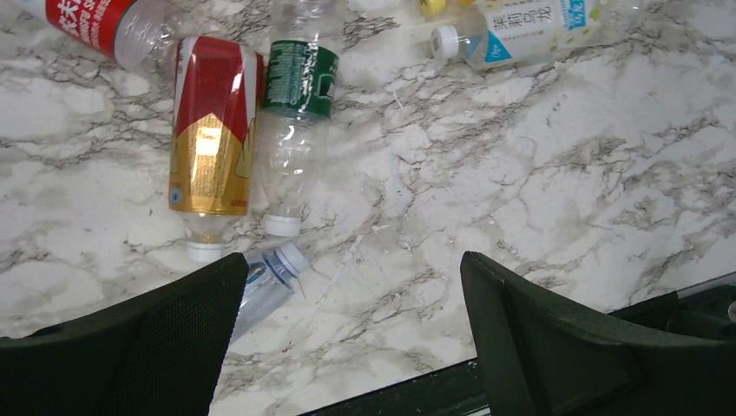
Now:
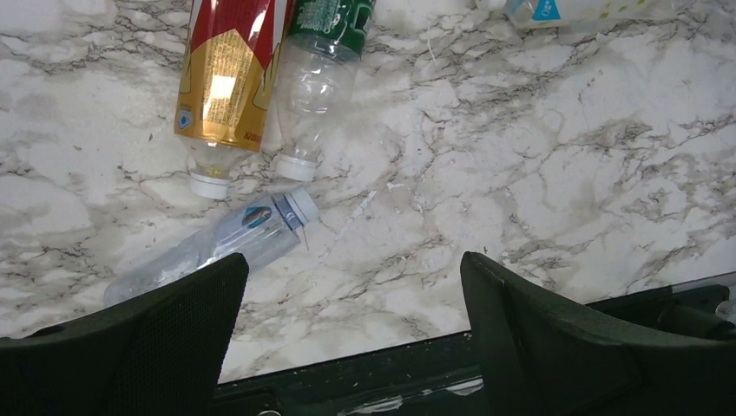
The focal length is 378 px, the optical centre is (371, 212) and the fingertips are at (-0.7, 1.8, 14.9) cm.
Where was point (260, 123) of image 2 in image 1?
[244, 189]
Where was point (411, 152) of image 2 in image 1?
[392, 195]
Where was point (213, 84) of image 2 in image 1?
[197, 163]
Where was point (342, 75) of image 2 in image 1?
[317, 134]
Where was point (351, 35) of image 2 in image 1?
[316, 102]
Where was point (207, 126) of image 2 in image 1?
[195, 200]
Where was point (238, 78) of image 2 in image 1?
[218, 154]
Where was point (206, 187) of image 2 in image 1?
[201, 253]
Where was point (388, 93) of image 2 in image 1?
[362, 143]
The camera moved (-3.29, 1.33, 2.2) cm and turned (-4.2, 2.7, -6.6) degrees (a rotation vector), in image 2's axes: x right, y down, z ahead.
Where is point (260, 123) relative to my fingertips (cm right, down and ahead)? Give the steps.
Match in image 1: (244, 189)
Lens distortion: small
Without the rotation = (244, 189) rotated by (4.2, -2.7, 6.6) degrees = (228, 145)
Disparity in x = 228 - 260 = -32 px
Pixels from centre = 228 - 371 = -143 px
Depth = (focal length × move right - pixels from centre × move ahead) / disparity = (378 × (-3.29) - (-143) × 2.2) / (-32) = (-1243.62 - (-314.6)) / (-32) = -929.02 / (-32) = 29.0 cm
Right of the camera = (x - centre x) × depth / focal length = (260 - 371) × 29.0 / 378 = -8.5 cm
Down from the camera = (y - centre y) × depth / focal length = (123 - 212) × 29.0 / 378 = -6.8 cm
From the fingertips = (right, down, depth) - fingertips = (-8.5, -6.8, 29.0) - (-0.7, 1.8, 14.9) = (-7.8, -8.6, 14.1) cm
Between the fingers? no
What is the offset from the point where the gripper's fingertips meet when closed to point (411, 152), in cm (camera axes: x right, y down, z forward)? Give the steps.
Match in image 1: (392, 195)
Lens distortion: small
Without the rotation = (392, 195) rotated by (4.2, -2.7, 6.6) degrees = (378, 169)
Disparity in x = 378 - 411 = -33 px
Pixels from centre = 378 - 371 = 7 px
Depth = (focal length × move right - pixels from centre × move ahead) / disparity = (378 × (-3.29) - 7 × 2.2) / (-33) = (-1243.62 - 15.4) / (-33) = -1259.02 / (-33) = 38.2 cm
Right of the camera = (x - centre x) × depth / focal length = (411 - 371) × 38.2 / 378 = 4.0 cm
Down from the camera = (y - centre y) × depth / focal length = (152 - 212) × 38.2 / 378 = -6.1 cm
From the fingertips = (right, down, depth) - fingertips = (4.0, -6.1, 38.2) - (-0.7, 1.8, 14.9) = (4.7, -7.9, 23.3) cm
Between the fingers? no
